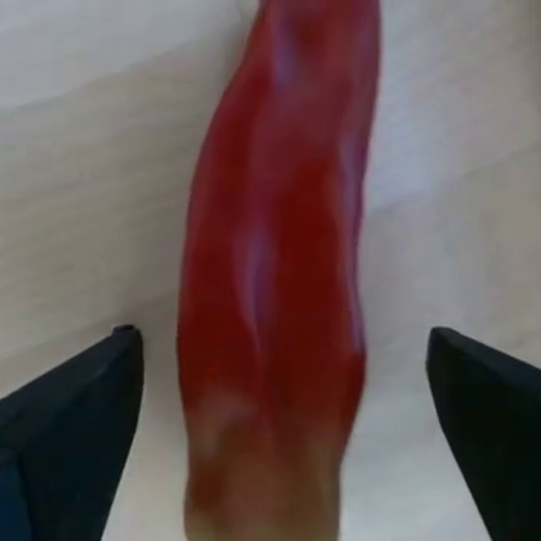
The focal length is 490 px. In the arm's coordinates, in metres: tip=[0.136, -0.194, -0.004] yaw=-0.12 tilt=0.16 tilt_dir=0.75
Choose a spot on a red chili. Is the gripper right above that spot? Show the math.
Red chili: pixel (280, 301)
Where the gripper would land: (286, 354)
Gap right in the picture: about -0.005 m
Gap up in the picture: about 0.018 m
Picture right, in the arm's axes = (cos(yaw), sin(yaw)) = (cos(-0.12), sin(-0.12)) = (0.993, -0.120)
Picture up, in the arm's axes = (-sin(yaw), cos(yaw)) = (0.120, 0.993)
Move = gap right * picture right + gap up * picture up = -0.005 * (0.993, -0.120) + 0.018 * (0.120, 0.993) = (-0.003, 0.018) m
New position = tip + move = (0.136, -0.194) + (-0.003, 0.018) = (0.133, -0.176) m
Distance to move = sqrt((-0.003)^2 + 0.018^2) = 0.018 m
Lined up (within 0.02 m)? 0.018 < 0.02, so yes
